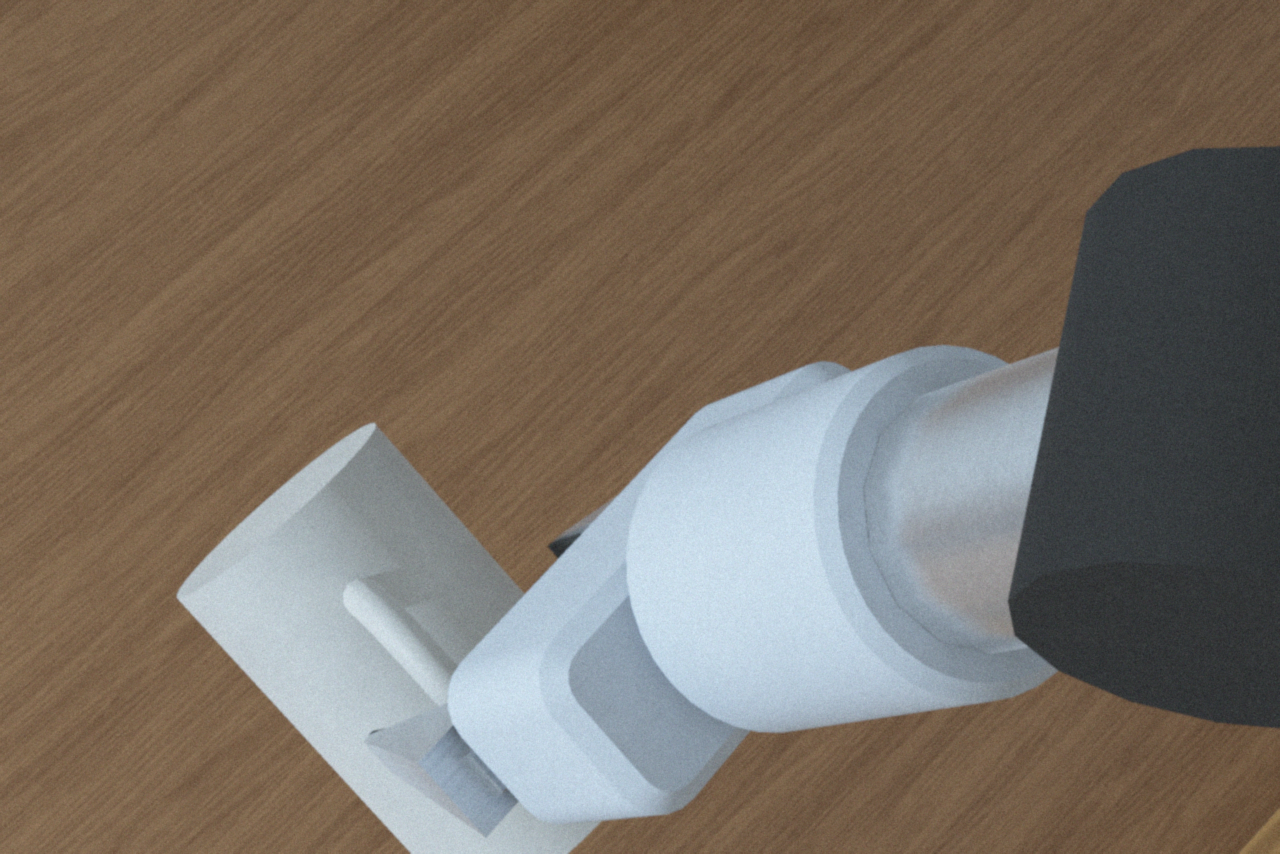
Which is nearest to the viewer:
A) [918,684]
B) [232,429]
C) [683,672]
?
[918,684]

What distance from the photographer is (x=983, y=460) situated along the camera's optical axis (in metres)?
0.374

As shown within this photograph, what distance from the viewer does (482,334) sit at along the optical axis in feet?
5.523

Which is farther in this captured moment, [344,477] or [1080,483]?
[344,477]

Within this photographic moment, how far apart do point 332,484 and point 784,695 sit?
7.54 inches

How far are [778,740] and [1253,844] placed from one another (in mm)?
758

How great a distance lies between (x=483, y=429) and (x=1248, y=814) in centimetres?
58.3

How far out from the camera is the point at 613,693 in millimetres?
457

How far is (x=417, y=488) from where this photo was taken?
61.3cm

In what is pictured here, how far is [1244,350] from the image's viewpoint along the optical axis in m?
0.327

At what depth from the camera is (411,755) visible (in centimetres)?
51.1

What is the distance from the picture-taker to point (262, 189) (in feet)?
5.687

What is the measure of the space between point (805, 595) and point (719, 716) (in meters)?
0.062

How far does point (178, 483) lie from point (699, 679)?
48.55 inches

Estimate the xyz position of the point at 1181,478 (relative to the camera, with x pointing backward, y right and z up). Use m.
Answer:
(-0.322, 0.075, -0.007)

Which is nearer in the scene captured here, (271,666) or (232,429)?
(271,666)

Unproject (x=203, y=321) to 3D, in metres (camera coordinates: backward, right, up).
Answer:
(-1.689, -0.316, 0.076)

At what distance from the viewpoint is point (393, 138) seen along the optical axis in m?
1.751

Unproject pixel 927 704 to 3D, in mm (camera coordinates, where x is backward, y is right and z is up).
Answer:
(-416, 51, -49)

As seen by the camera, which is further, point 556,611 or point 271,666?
point 271,666

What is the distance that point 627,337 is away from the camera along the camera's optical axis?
1.682 meters

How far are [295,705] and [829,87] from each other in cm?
122.8

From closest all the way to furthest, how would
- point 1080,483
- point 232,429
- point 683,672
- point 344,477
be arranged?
point 1080,483 → point 683,672 → point 344,477 → point 232,429
